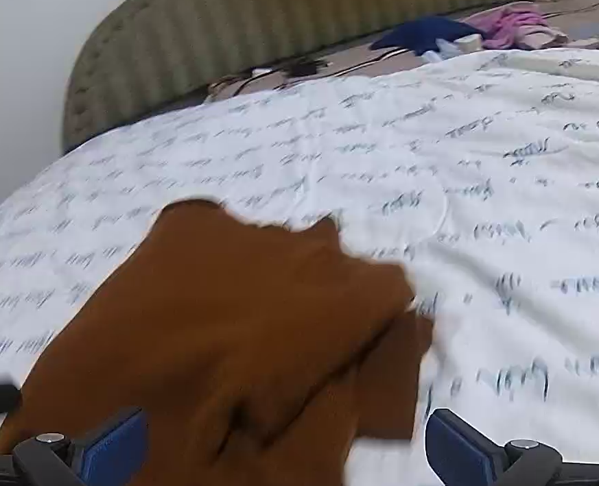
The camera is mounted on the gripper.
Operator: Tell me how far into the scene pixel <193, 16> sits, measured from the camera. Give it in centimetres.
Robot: Approximately 125.6 centimetres.
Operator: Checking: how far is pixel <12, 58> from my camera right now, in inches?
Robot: Its depth is about 44.0 inches.
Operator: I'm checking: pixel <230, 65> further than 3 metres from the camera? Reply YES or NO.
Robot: NO
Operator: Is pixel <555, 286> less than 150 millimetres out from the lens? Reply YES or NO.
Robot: NO
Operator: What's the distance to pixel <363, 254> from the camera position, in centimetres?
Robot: Somewhere near 35.3 centimetres.
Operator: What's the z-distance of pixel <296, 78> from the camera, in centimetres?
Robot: Around 114.4 centimetres.
